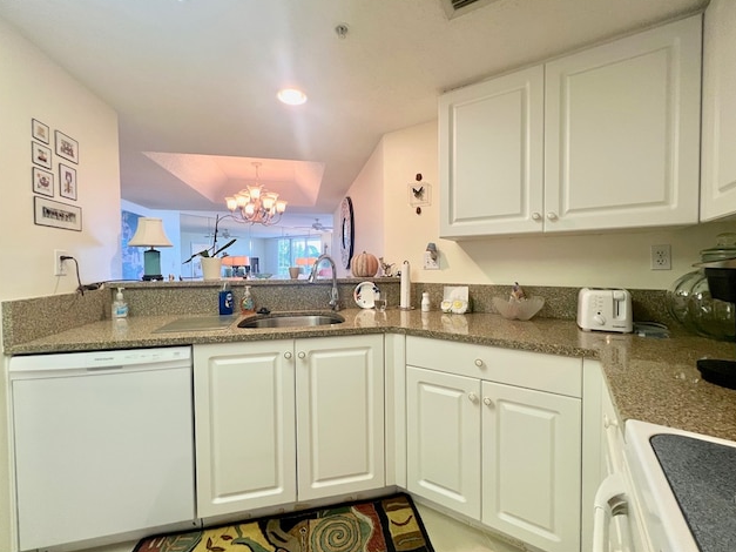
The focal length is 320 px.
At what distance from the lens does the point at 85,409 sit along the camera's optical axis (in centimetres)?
122

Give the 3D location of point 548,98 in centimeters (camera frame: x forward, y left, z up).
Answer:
(140, -80, 79)

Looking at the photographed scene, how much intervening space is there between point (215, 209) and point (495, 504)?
18.0ft

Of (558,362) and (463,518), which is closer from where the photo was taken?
(558,362)

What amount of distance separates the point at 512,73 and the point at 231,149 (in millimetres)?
2021

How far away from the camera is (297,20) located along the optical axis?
3.89 ft

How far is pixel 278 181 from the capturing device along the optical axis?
4733 mm

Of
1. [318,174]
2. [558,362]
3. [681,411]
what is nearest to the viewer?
[681,411]

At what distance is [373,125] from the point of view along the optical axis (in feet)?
6.91

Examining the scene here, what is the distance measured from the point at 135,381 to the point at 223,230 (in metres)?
6.99

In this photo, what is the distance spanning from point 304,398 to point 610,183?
1.60 metres

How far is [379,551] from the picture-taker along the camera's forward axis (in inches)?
51.5

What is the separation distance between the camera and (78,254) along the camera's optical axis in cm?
159

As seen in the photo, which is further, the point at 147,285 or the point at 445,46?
the point at 147,285

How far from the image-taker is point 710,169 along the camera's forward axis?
1.11 m

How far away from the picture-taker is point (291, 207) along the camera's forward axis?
576 cm

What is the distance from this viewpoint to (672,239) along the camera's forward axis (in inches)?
57.5

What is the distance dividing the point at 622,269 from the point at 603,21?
41.8 inches

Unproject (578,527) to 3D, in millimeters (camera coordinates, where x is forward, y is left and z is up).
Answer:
(1136, -747, -894)

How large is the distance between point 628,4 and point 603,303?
112cm

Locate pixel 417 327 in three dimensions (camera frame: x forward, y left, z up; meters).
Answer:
(1.49, -0.23, -0.24)

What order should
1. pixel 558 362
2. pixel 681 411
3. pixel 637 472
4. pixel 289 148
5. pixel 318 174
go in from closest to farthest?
pixel 637 472 < pixel 681 411 < pixel 558 362 < pixel 289 148 < pixel 318 174

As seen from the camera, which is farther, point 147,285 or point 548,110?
point 147,285
